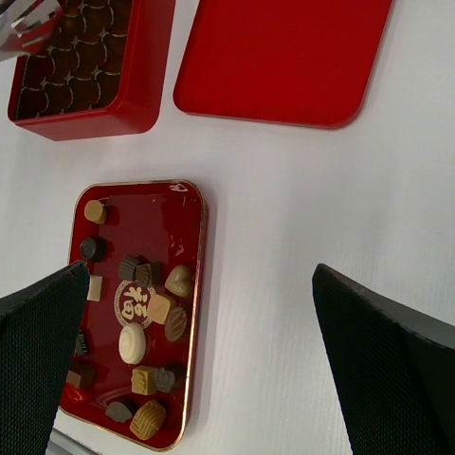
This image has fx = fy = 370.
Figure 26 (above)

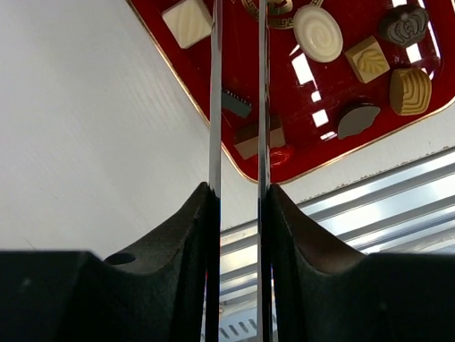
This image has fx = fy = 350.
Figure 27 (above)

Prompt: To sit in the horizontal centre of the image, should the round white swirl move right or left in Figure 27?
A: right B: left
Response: B

